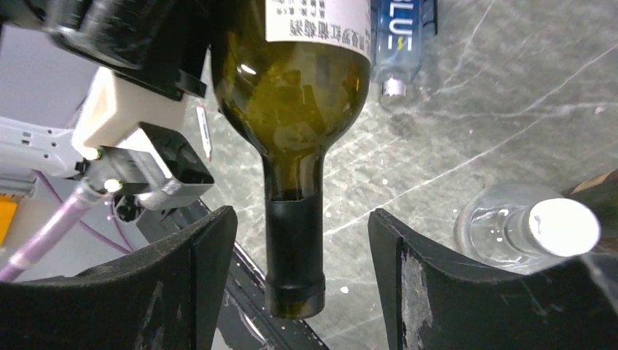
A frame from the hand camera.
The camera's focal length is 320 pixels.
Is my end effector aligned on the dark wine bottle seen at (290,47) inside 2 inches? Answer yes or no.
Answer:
No.
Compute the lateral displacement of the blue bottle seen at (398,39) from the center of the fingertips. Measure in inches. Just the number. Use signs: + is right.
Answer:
4.4
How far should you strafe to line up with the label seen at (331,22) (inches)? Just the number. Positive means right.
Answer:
0.5
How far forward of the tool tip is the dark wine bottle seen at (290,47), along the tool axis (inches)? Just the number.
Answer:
1.1
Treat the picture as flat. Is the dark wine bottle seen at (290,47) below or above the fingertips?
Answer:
Above.
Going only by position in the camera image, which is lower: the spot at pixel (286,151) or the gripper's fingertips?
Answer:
The gripper's fingertips.
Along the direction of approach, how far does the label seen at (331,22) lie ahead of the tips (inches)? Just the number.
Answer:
1.5
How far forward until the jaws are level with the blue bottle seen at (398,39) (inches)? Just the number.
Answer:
12.1
